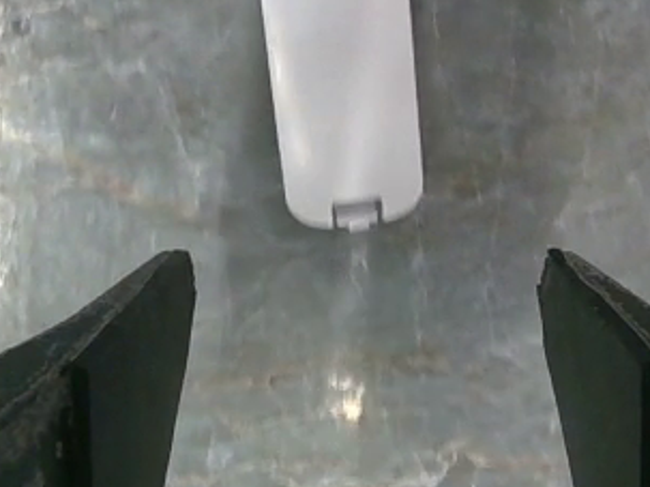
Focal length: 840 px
Estimate how far from the lens the point at x=82, y=408 is.
A. 9.6 centimetres B. 4.8 centimetres
A.
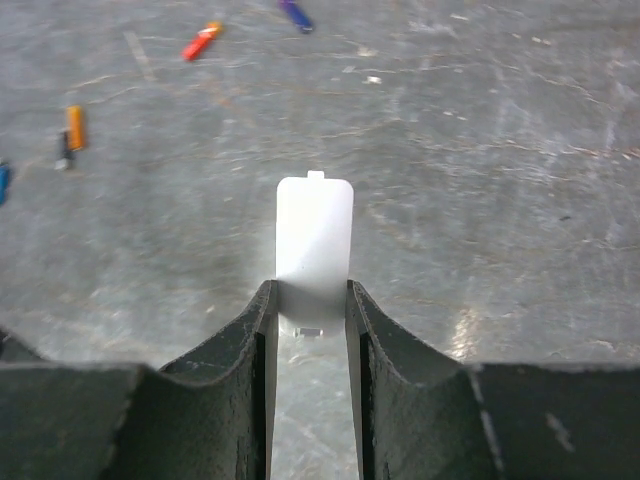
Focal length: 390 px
Estimate how far from the lens the point at x=289, y=263 is.
A. 14.3 centimetres B. 6.9 centimetres
A.
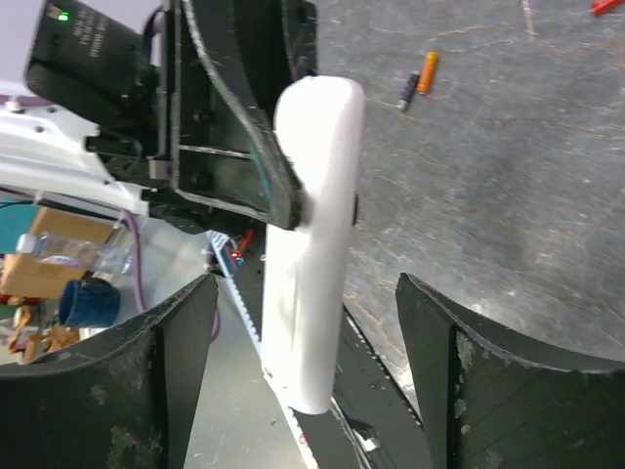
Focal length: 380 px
Estimate how far from the lens the point at x=252, y=389 is.
A. 44.6 centimetres B. 65.9 centimetres C. 97.4 centimetres D. 143.9 centimetres
A.
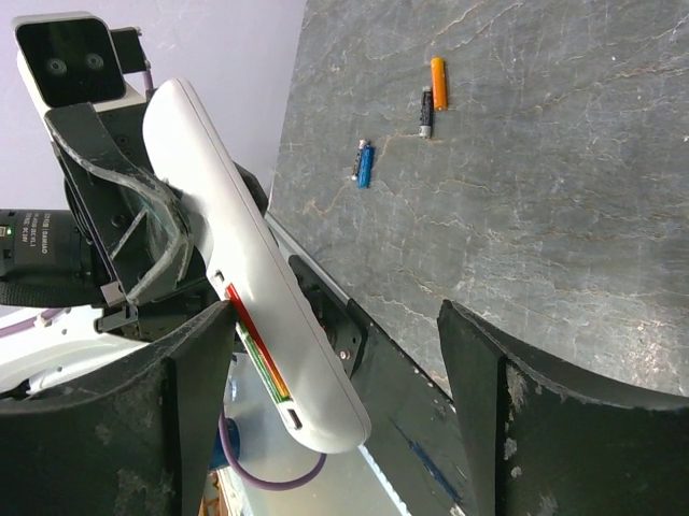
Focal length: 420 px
Estimate how far from the lens the point at x=235, y=74 is.
A. 15.8 centimetres B. 31.4 centimetres C. 62.7 centimetres D. 124.9 centimetres
C.
